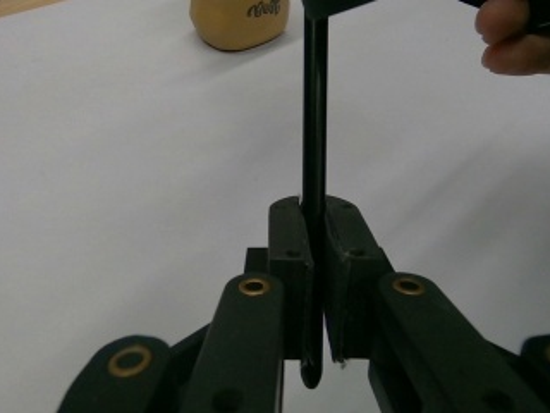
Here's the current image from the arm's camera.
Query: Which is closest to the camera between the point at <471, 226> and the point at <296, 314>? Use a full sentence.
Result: Looking at the point at <471, 226> and the point at <296, 314>, what sits nearer the lens is the point at <296, 314>.
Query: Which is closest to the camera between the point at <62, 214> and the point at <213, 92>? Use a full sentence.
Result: Looking at the point at <62, 214> and the point at <213, 92>, what sits nearer the lens is the point at <62, 214>.
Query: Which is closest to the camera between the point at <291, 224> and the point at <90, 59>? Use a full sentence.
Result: Looking at the point at <291, 224> and the point at <90, 59>, what sits nearer the lens is the point at <291, 224>.
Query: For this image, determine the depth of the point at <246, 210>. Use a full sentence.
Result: The depth of the point at <246, 210> is 0.210 m.
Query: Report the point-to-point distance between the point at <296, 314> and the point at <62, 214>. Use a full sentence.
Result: The Euclidean distance from the point at <296, 314> to the point at <62, 214> measures 0.176 m.
